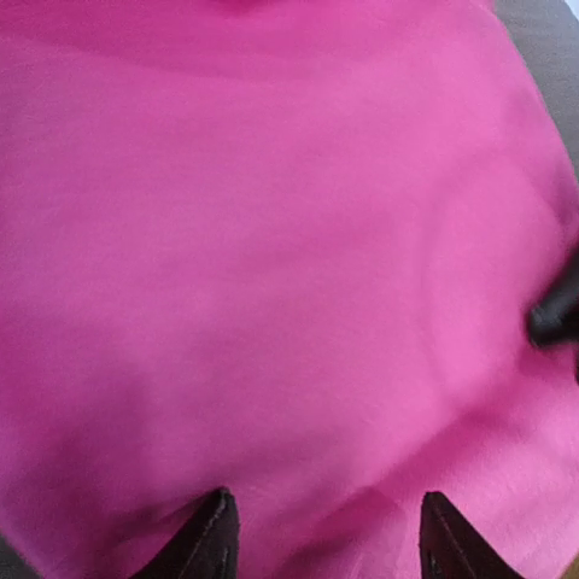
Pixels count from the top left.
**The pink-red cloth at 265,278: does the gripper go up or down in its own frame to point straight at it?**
up

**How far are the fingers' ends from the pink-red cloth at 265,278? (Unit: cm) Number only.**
6.2

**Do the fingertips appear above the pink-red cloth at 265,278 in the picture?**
no

